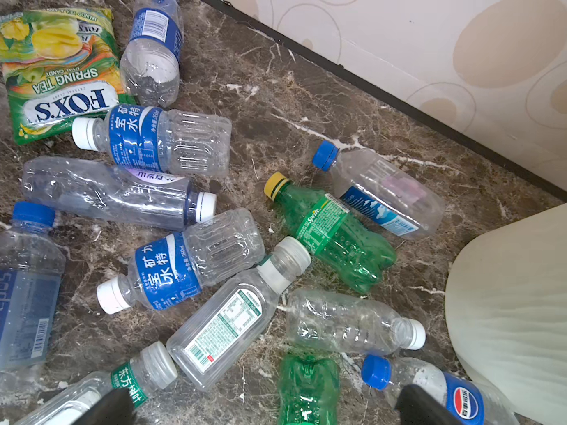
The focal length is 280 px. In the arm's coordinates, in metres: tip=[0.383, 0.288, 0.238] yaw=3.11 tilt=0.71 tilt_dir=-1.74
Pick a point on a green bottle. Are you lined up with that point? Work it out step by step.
Green bottle: pixel (307, 410)
Where the gripper would land if lowered vertically: (241, 346)
Offset right in the picture ≈ 0.064 m
Offset up in the picture ≈ -0.054 m
Picture right, in the arm's axes = (cos(yaw), sin(yaw)) = (cos(3.11), sin(3.11)) = (-1.000, 0.032)
Picture up, in the arm's axes = (-sin(yaw), cos(yaw)) = (-0.032, -1.000)
Move = offset right × picture right + offset up × picture up = 0.064 × (-1.000, 0.032) + (-0.054) × (-0.032, -1.000) = (-0.062, 0.056) m
Target = tip + move = (0.383, 0.288) + (-0.062, 0.056) = (0.321, 0.344) m
Length of the move = √((-0.062)² + 0.056²) = 0.084 m
Lined up (within 0.02 m)? 0.084 ≥ 0.02, so no
